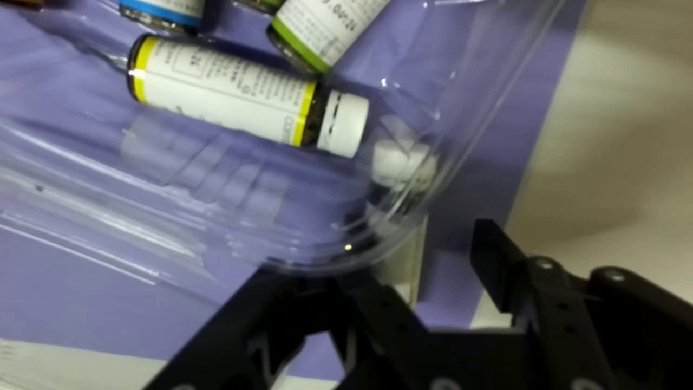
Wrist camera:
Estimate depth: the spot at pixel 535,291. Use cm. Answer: 10.3
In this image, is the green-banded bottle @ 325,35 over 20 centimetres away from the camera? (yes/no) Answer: no
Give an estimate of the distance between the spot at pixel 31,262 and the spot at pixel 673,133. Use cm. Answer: 27.8
